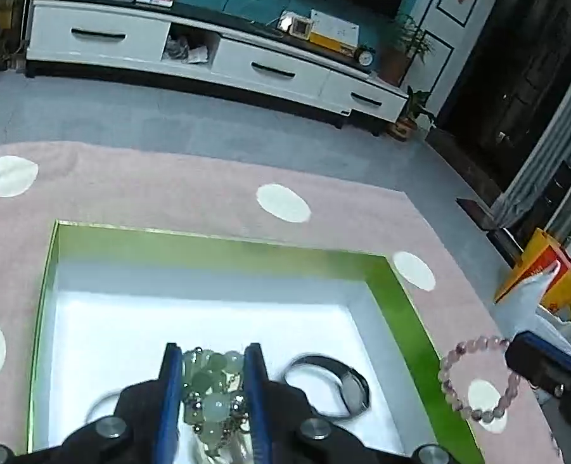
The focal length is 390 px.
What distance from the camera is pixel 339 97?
2.038 meters

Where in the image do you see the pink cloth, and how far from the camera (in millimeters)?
[148,208], 373 millimeters

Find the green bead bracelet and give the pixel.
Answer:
(215, 389)

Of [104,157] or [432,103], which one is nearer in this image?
[104,157]

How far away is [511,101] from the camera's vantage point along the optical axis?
2378 millimetres

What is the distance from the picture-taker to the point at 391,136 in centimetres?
255.7

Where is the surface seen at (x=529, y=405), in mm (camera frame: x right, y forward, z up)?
(333, 401, -213)

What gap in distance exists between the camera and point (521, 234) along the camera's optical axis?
199.6 centimetres

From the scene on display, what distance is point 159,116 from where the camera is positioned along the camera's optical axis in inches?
58.61

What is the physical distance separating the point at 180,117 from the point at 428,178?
4.910 ft

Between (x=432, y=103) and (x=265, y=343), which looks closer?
(x=265, y=343)

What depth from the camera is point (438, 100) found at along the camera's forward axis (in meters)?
2.675

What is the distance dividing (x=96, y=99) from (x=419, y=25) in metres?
1.993

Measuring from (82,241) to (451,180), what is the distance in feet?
8.533

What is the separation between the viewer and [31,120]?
44.84 inches

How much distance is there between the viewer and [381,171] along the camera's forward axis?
2004 millimetres

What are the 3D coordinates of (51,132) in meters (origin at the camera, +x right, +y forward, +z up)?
(-0.787, 1.138, 0.362)

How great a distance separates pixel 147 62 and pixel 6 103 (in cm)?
63.7

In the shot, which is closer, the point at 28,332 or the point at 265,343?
the point at 28,332
